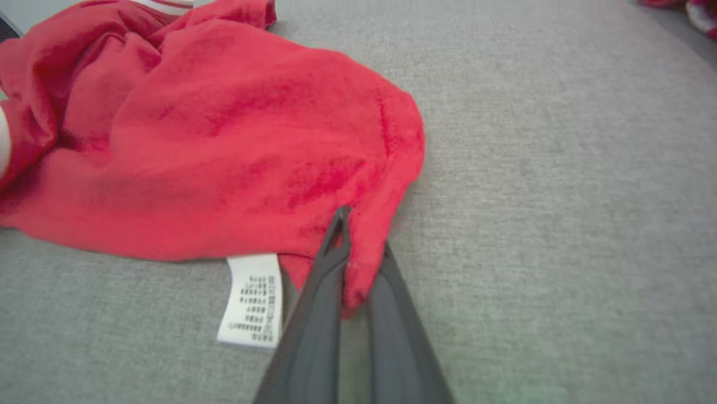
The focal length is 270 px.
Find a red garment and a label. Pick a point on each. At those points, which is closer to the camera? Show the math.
Red garment: pixel (203, 131), depth ≈ 12.2 cm
Label: pixel (250, 327), depth ≈ 9.3 cm
Comparison: 9.3 < 12.2
Closer: label
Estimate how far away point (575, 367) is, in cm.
7.4
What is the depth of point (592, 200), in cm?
9.8
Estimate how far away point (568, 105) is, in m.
0.124
